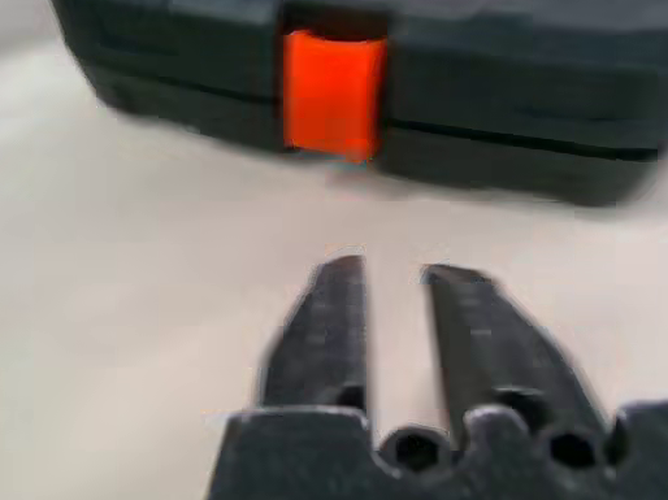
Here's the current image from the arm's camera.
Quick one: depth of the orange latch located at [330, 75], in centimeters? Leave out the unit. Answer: 15.6
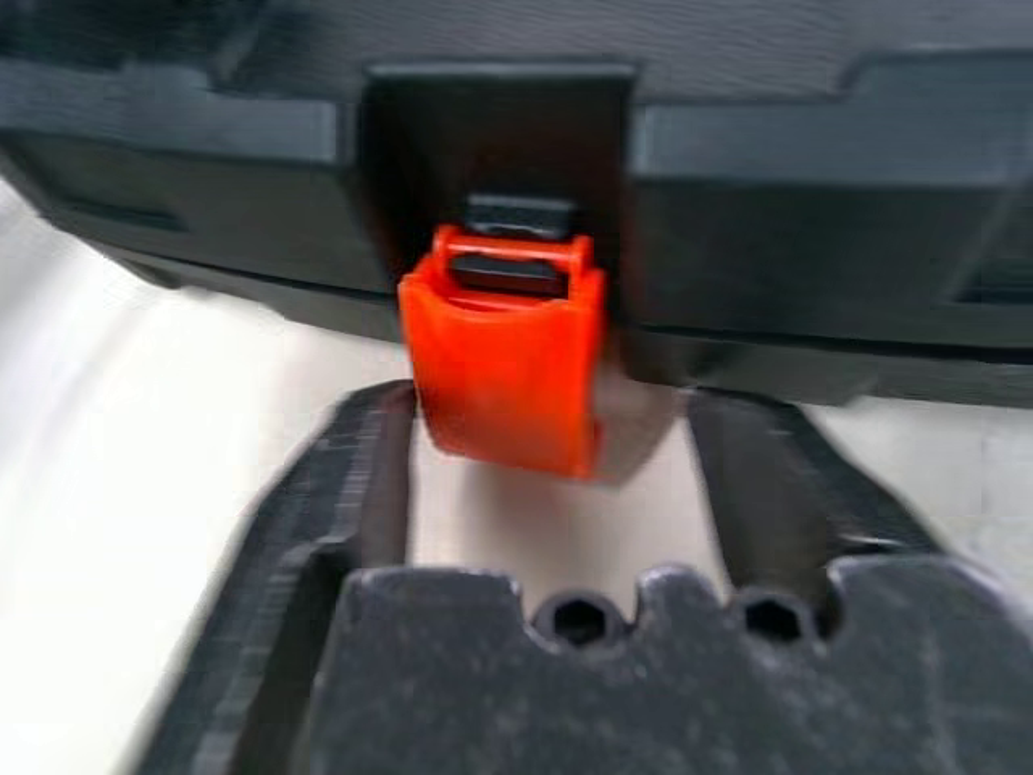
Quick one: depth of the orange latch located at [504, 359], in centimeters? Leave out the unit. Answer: 9.2
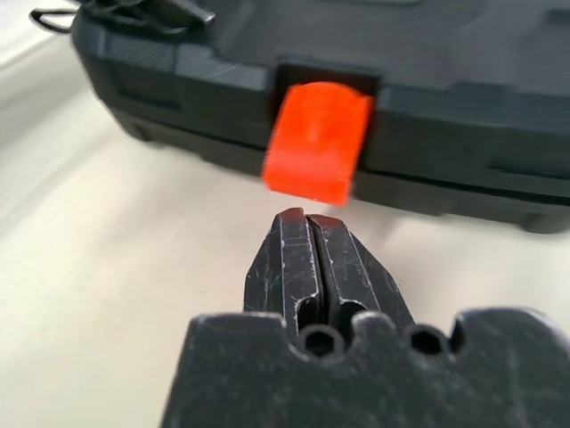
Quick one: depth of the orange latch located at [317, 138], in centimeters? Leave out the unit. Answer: 10.9
